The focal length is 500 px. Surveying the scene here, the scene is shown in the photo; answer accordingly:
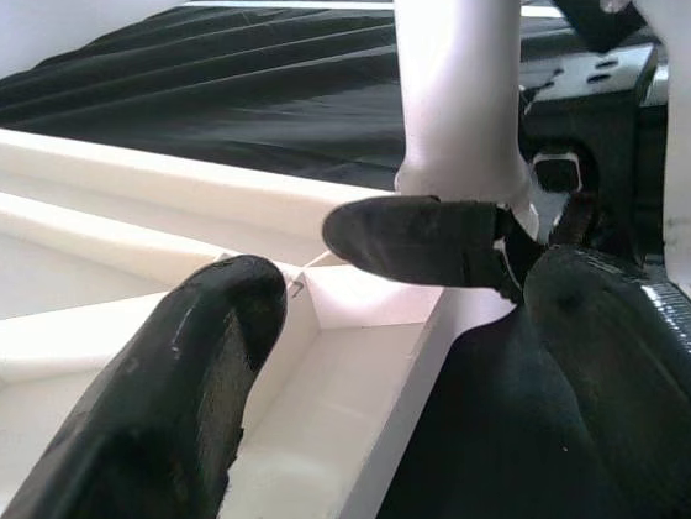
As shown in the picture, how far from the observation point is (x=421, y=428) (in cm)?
17.8

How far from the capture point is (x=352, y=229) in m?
0.141

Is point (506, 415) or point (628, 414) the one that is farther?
point (506, 415)

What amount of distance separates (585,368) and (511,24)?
91mm

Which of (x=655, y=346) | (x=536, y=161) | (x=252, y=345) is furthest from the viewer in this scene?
(x=536, y=161)

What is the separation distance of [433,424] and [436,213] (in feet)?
0.294

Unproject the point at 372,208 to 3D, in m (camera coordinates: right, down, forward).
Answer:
(0.007, -0.014, 0.135)

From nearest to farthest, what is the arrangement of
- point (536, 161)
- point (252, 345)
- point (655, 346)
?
point (655, 346) → point (252, 345) → point (536, 161)

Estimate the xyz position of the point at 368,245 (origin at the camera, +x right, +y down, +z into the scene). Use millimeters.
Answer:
(7, -4, 138)

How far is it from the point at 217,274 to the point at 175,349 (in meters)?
0.019

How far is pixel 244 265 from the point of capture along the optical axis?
90mm

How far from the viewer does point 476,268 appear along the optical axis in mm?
120

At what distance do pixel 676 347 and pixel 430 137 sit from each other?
97 millimetres

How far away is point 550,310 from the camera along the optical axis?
8.9 cm

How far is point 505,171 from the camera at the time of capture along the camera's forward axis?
14.3cm

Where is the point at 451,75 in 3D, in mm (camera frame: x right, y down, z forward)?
(28, -49, 132)

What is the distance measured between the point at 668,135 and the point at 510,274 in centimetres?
4.4

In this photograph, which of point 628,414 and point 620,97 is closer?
point 628,414

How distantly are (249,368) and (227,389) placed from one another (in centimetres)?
1.4

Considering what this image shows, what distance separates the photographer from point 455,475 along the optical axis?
165mm

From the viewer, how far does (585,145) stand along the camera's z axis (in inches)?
4.56

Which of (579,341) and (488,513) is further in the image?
(488,513)

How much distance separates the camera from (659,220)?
0.358 feet
